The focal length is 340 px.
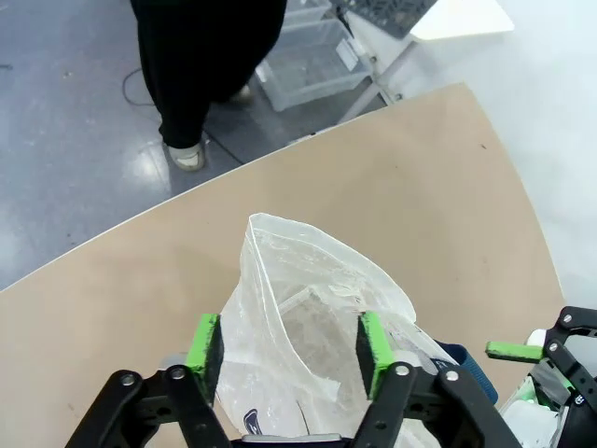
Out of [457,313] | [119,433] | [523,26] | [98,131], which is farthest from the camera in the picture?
[98,131]

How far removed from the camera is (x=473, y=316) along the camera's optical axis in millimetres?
476

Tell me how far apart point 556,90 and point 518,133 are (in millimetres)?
238

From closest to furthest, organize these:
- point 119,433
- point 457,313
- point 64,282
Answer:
1. point 119,433
2. point 64,282
3. point 457,313

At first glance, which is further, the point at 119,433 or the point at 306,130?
the point at 306,130

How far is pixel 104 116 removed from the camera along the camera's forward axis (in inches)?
46.91

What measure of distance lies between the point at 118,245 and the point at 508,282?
0.614 meters

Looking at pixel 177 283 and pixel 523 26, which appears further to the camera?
pixel 523 26

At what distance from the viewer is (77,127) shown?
1.146 m

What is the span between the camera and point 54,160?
109.4 cm

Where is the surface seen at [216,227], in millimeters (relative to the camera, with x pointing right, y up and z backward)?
(-83, 5, -371)

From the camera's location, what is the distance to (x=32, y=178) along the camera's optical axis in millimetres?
1050

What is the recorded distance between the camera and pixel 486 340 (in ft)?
1.570

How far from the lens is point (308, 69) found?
143.6 cm

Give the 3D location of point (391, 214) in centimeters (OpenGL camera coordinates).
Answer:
(13.6, 2.3, -44.6)

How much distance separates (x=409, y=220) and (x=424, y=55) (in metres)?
1.153

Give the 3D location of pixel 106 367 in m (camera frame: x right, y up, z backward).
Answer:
(-0.211, -0.155, -0.326)

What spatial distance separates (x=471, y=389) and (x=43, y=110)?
1613mm

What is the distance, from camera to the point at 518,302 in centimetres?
52.0

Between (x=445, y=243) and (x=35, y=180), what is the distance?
54.50 inches

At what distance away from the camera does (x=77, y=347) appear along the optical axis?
320 millimetres

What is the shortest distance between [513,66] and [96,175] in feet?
5.193

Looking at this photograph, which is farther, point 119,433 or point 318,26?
point 318,26
